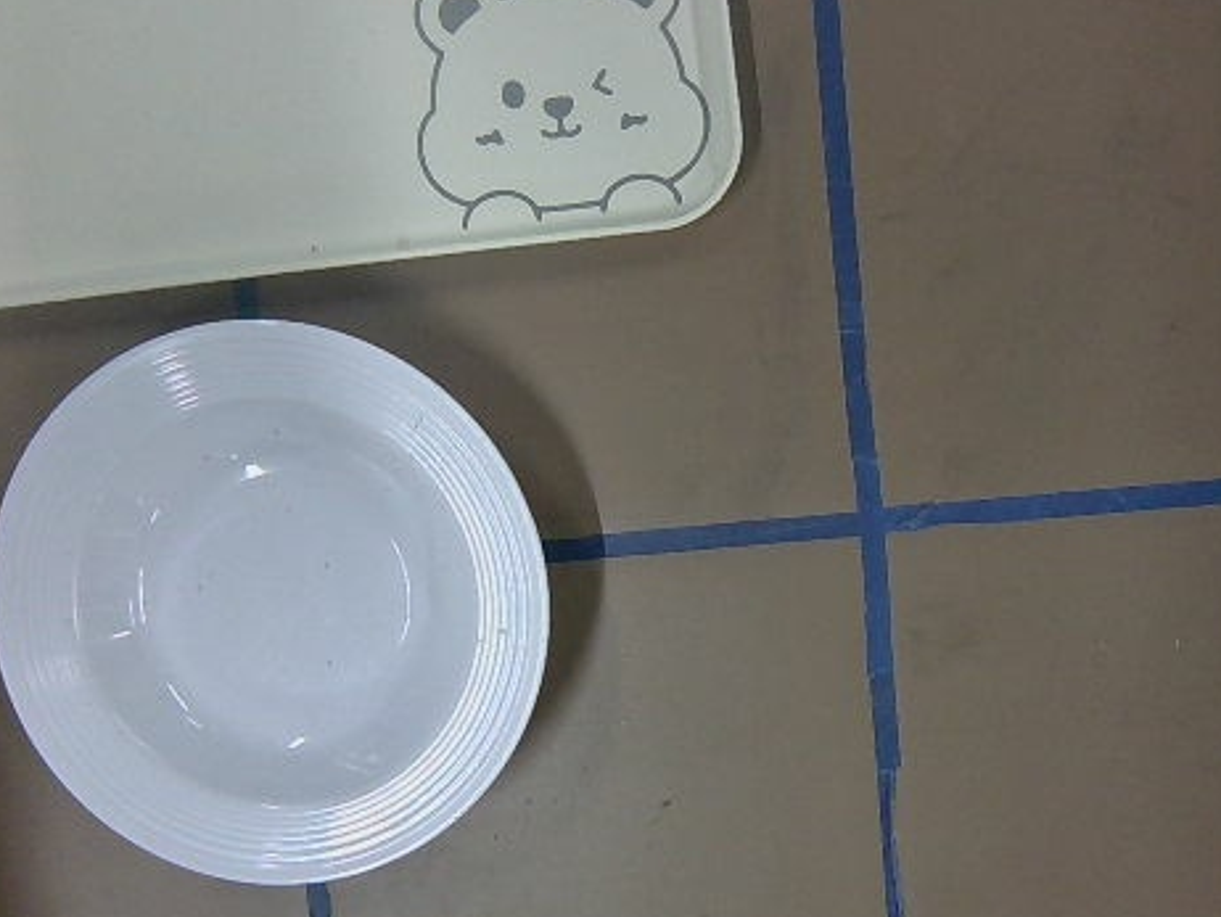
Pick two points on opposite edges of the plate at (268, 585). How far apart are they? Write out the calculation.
Real size ≈ 22.2 cm
Edges: (268, 323), (268, 881)
Size in pixels = 881 − 323 = 558 px
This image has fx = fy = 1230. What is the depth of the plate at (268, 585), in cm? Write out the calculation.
Depth = focal length × real size ÷ size in pixels = 1230 × 22.2 ÷ 558 = 48.9 cm
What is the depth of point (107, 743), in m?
0.494
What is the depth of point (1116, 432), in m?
0.487
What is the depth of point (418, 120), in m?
0.488
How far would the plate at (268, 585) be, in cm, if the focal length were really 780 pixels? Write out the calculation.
Depth = focal length × real size ÷ size in pixels = 780 × 22.2 ÷ 558 = 31.0 cm
